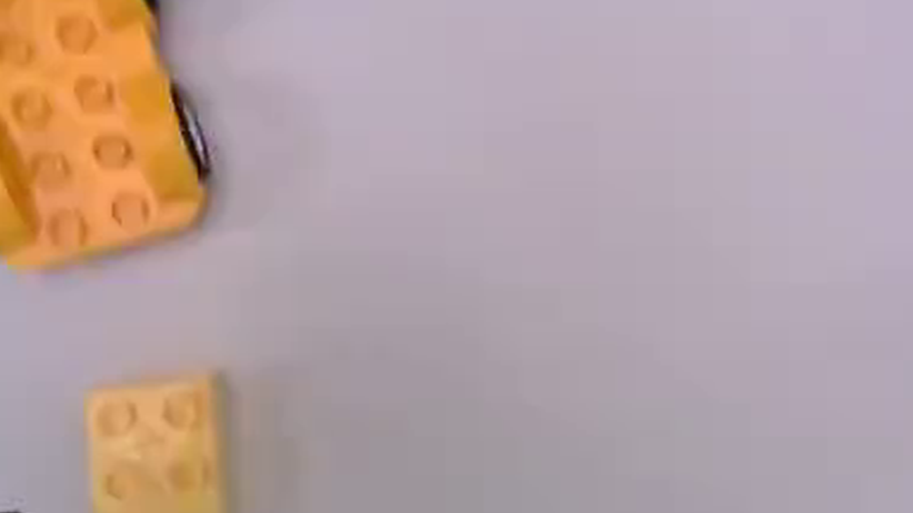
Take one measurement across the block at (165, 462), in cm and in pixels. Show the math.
Real size ≈ 3.3 cm
Endpoints: (88, 469), (224, 458)
Apparent size = sqrt((224 - 88)^2 + (469 - 458)^2) = 136 px
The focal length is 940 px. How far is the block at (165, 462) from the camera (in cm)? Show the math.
Distance from the camera = focal length * real size / apparent size = 940 * 3.3 / 136 = 22.8 cm
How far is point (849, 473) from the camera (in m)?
0.295
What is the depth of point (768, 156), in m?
0.294
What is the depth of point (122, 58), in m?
0.240
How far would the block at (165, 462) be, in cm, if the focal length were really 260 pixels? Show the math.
Distance from the camera = focal length * real size / apparent size = 260 * 3.3 / 136 = 6.3 cm
